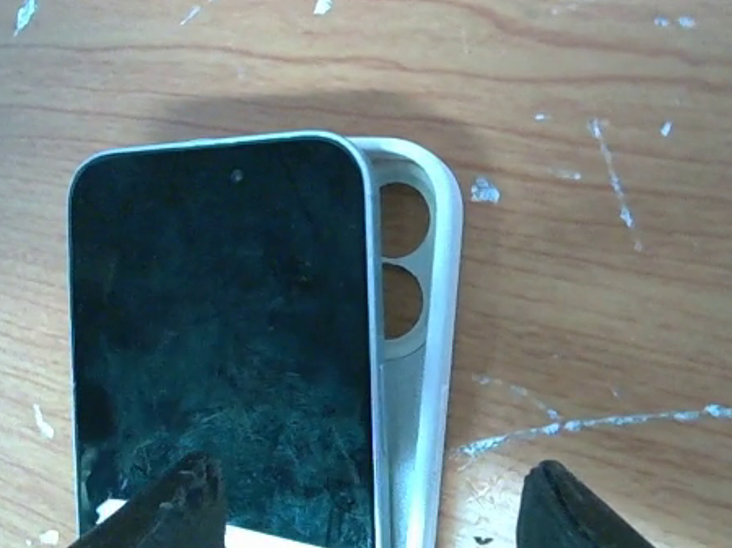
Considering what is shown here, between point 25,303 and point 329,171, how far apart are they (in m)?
0.11

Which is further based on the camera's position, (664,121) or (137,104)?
(137,104)

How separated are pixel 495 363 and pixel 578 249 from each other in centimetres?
2.8

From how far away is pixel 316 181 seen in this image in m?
0.12

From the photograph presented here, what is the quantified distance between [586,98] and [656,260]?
3.4cm

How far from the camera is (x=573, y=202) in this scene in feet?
0.41

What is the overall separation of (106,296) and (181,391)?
0.03m

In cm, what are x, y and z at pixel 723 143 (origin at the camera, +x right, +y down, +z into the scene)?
(6.5, -2.4, 11.5)

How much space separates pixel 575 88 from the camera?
0.411 ft

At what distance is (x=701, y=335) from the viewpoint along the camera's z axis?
0.12 metres

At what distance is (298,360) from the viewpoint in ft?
0.42

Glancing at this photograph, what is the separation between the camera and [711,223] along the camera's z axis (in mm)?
116

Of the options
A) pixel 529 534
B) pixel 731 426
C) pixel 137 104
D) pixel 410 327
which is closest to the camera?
pixel 529 534

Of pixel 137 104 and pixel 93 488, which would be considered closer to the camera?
pixel 93 488

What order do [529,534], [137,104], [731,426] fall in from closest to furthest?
[529,534], [731,426], [137,104]

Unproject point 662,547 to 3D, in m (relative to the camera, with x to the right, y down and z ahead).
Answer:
(0.055, 0.051, 0.118)

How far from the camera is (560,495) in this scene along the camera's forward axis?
8.0 cm

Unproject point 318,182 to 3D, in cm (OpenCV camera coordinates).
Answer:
(-0.9, -1.8, 12.5)

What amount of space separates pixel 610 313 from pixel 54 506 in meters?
0.16

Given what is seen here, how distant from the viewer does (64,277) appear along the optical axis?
0.586 feet

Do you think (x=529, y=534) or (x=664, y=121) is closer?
(x=529, y=534)

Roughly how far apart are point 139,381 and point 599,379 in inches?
3.78

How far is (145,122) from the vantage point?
0.17 meters
